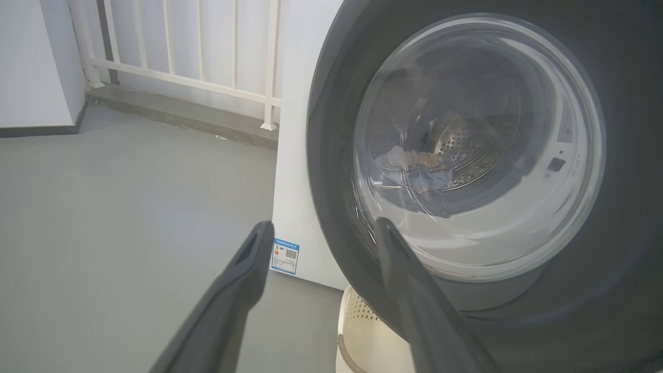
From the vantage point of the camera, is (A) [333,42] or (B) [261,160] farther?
(B) [261,160]

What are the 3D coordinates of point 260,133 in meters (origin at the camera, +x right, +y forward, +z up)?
(-0.346, 1.253, 0.225)

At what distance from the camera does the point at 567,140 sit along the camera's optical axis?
404 millimetres

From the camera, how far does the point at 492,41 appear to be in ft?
1.18

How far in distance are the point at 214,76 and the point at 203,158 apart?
1.351 feet

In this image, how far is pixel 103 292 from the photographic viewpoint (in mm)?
548

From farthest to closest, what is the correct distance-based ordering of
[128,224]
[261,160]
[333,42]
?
[261,160], [128,224], [333,42]

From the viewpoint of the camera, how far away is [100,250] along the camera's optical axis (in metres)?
0.64

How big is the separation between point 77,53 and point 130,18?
35.2 centimetres

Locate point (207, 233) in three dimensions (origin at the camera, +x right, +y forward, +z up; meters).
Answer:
(-0.375, 0.767, -0.164)

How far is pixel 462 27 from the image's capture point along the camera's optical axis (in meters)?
0.36

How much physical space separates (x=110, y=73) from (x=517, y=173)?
73.71 inches

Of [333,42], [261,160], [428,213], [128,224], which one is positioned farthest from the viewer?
[261,160]

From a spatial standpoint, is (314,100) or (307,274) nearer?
(314,100)

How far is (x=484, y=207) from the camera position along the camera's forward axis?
0.49 metres

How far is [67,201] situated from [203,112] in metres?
0.71

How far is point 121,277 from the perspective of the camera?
0.59 m

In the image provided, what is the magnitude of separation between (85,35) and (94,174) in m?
0.83

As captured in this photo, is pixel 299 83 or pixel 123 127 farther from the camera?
pixel 123 127

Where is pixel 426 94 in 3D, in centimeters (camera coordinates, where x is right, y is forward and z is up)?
(16.1, 42.8, 14.5)

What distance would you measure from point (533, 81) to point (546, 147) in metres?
0.12

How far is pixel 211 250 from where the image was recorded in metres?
0.71

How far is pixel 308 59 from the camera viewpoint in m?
0.41
